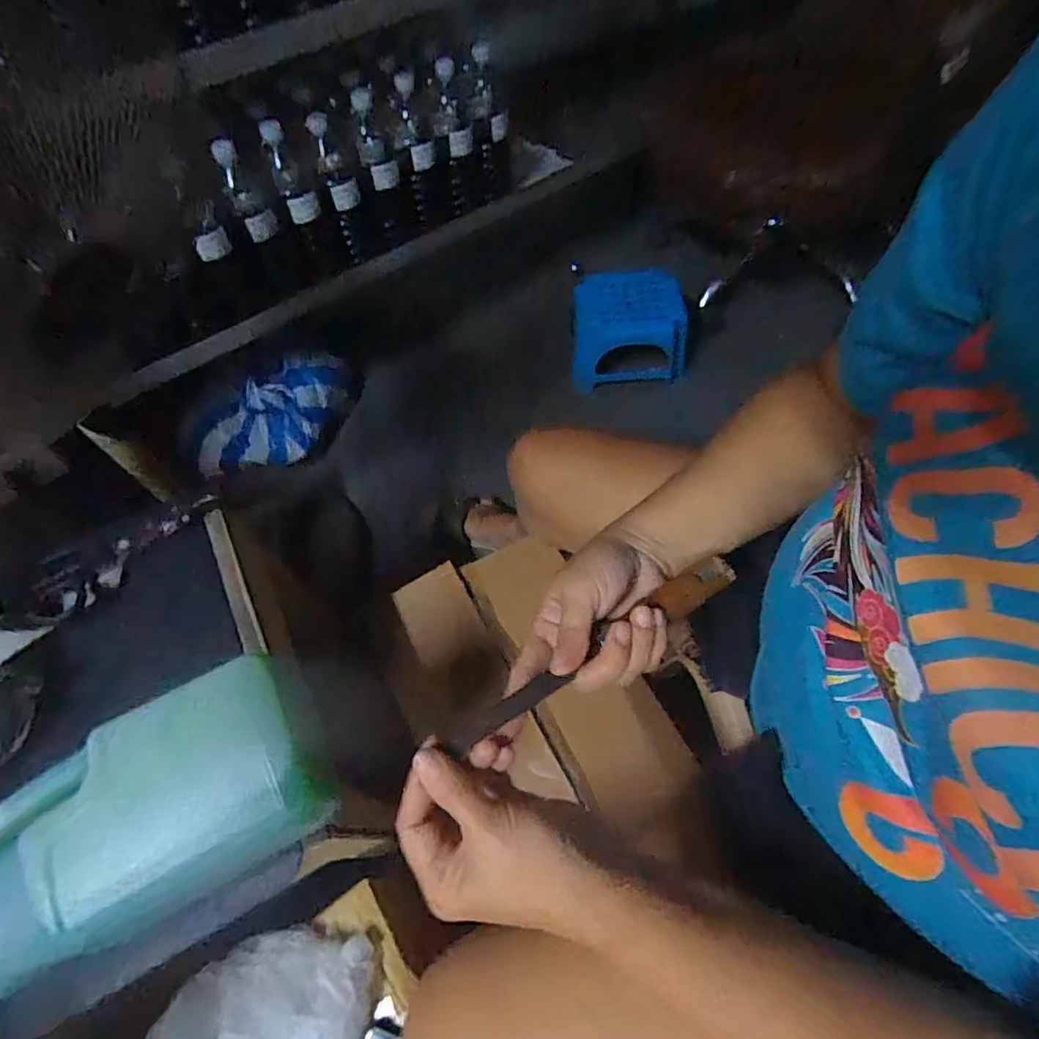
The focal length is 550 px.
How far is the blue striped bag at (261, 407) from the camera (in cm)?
113.4
